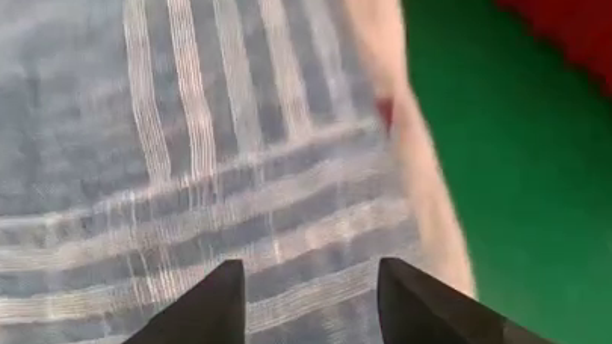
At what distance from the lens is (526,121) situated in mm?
345

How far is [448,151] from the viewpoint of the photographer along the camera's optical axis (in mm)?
326

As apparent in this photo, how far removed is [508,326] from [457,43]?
32.6 centimetres

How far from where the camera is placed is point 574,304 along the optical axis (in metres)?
0.291

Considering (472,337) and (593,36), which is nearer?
(472,337)

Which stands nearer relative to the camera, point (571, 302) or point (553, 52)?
point (571, 302)

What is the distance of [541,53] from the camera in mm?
374

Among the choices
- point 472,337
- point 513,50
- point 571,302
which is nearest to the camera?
point 472,337

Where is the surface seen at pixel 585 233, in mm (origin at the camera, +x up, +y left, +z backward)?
(-39, -173, -313)

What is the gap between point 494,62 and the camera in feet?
1.196

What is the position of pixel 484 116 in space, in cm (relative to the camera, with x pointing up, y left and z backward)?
(3.7, -12.0, -34.2)

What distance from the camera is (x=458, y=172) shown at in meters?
0.320

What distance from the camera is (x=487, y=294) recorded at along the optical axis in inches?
11.26

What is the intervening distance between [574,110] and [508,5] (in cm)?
9.6

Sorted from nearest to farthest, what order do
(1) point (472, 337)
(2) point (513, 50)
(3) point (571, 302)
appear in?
(1) point (472, 337) → (3) point (571, 302) → (2) point (513, 50)

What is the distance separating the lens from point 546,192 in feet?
1.057

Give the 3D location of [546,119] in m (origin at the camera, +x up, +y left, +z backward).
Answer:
(0.035, -0.164, -0.348)

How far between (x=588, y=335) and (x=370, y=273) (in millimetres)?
148

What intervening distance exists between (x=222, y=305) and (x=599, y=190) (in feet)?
1.059

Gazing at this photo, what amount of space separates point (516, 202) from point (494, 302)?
0.223ft

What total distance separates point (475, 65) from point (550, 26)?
0.064 m

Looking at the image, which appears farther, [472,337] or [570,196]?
[570,196]

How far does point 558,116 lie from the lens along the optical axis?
1.147ft
